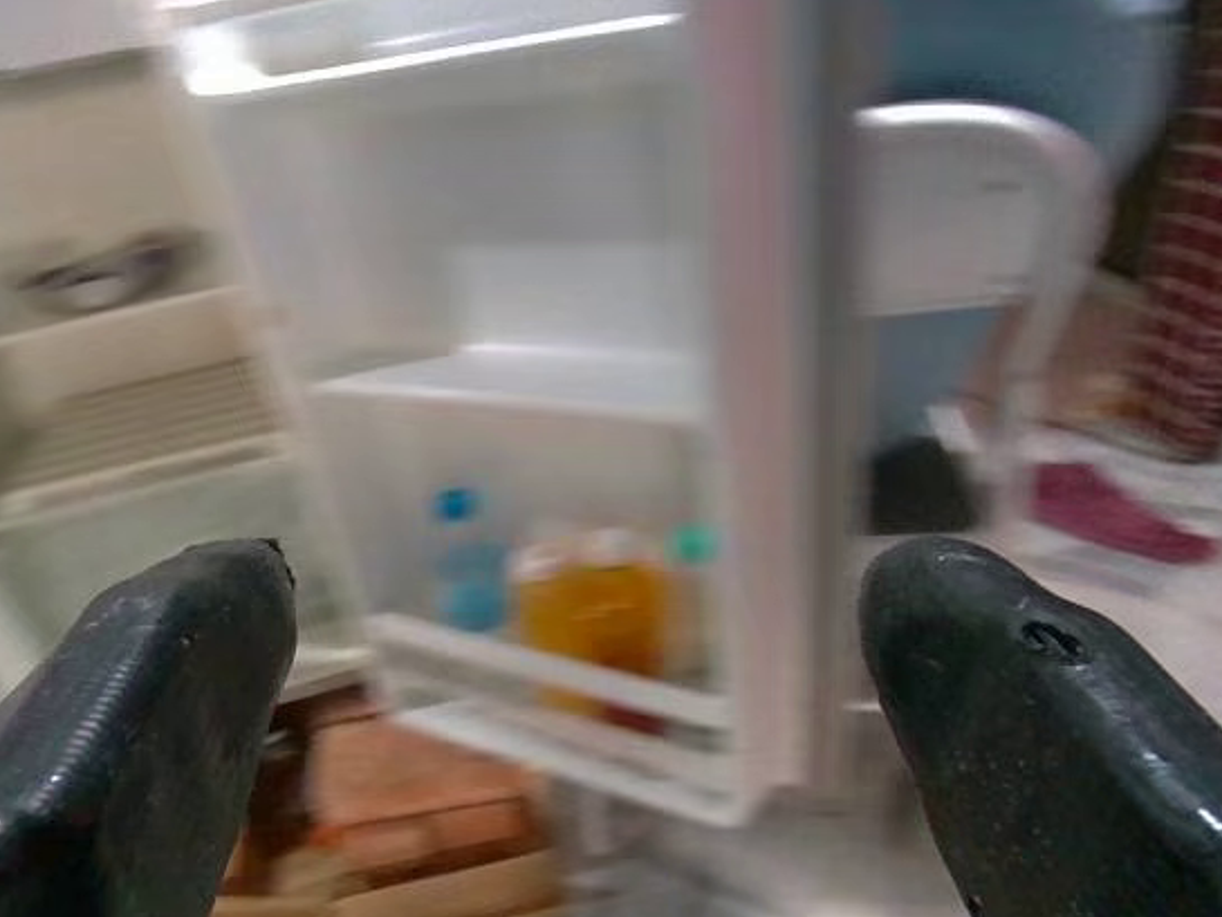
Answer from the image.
Question: The bottle located at (471, 559) width in centimetres? Answer in JSON.
Answer: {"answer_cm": 5.4}

Question: What's the z-distance of the bottle located at (471, 559) from the camera in centimetres? Answer in JSON.
Answer: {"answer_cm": 73.7}

